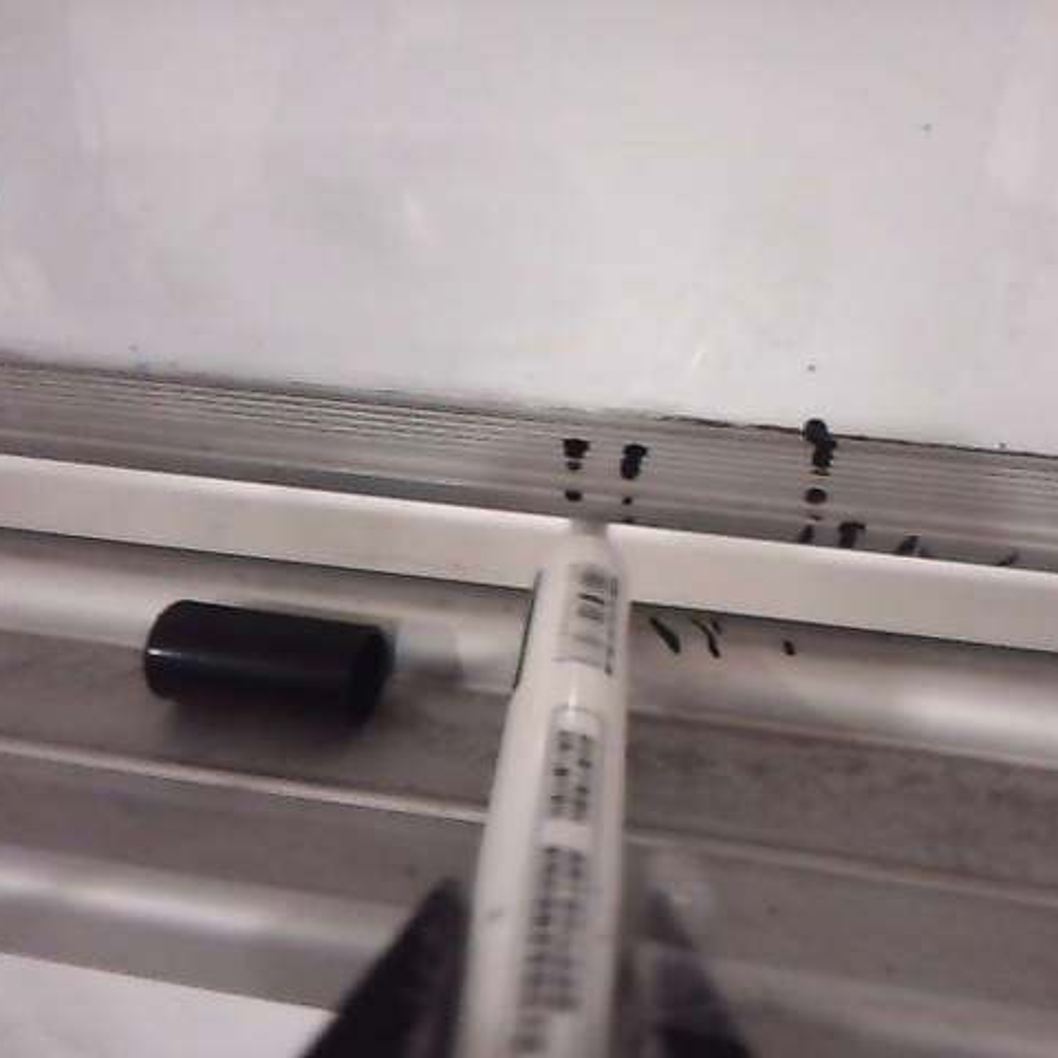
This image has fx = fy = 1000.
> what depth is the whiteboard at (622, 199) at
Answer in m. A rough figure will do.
about 0.13 metres
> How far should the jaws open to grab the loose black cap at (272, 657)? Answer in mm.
about 15 millimetres
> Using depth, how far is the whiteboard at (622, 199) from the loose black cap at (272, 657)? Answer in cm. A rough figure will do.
about 8 centimetres
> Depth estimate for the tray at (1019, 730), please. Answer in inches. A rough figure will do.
about 6 inches
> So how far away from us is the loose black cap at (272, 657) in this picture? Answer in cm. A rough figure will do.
about 15 centimetres
